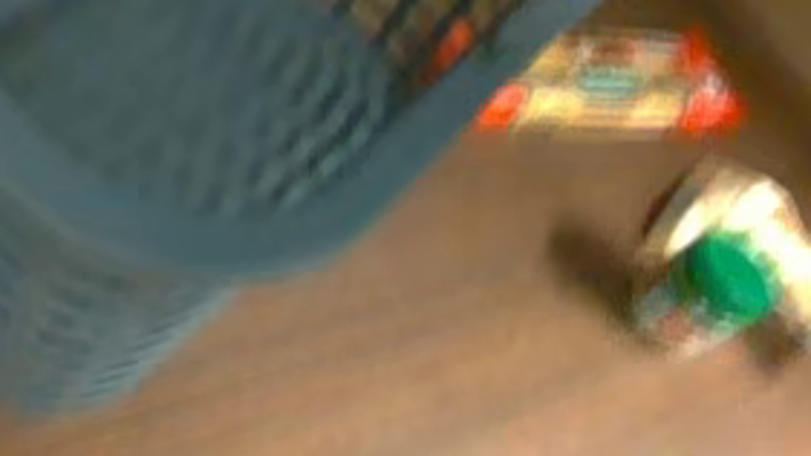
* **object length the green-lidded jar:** 0.091 m
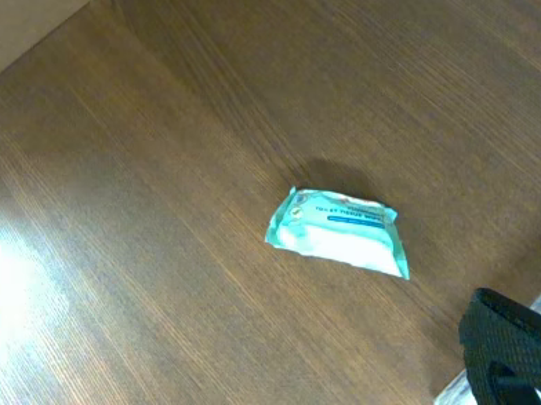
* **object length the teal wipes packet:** 0.112 m
